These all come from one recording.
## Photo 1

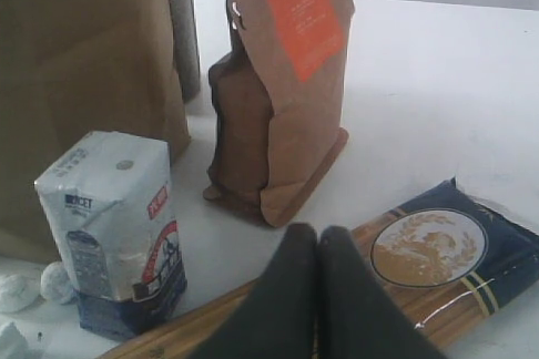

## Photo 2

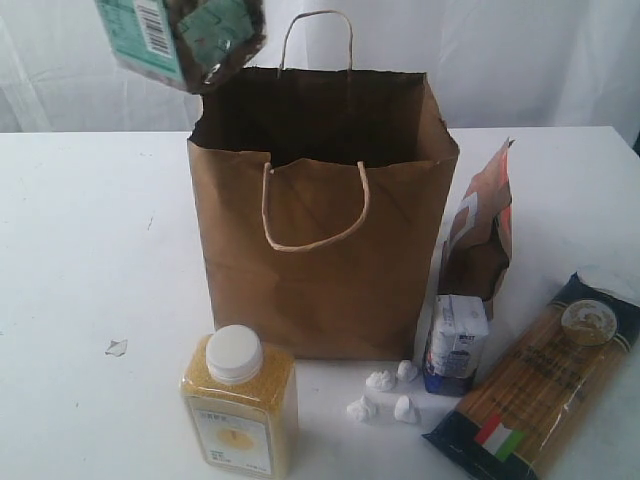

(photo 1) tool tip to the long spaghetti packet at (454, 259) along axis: 16 centimetres
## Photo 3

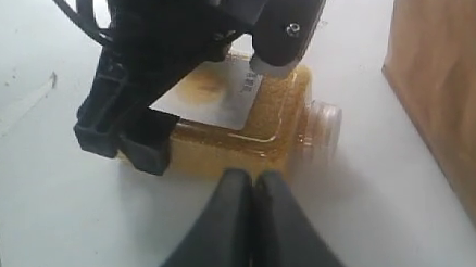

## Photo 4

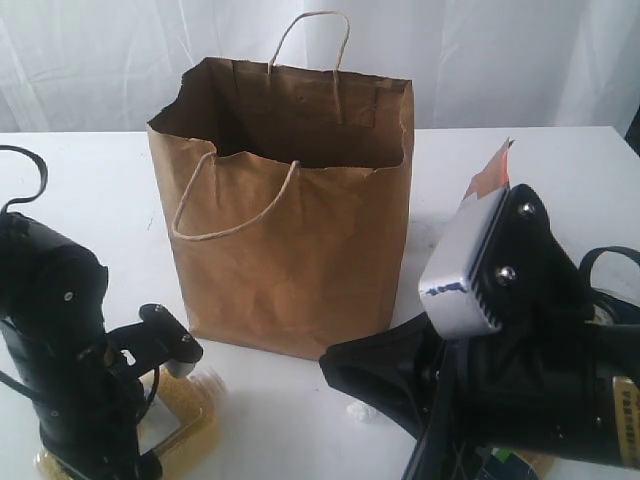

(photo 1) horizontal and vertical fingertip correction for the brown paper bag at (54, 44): left: 13 centimetres and up: 1 centimetre
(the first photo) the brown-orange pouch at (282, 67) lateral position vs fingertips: left: 2 centimetres
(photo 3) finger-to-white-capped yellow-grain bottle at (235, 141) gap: 19 centimetres
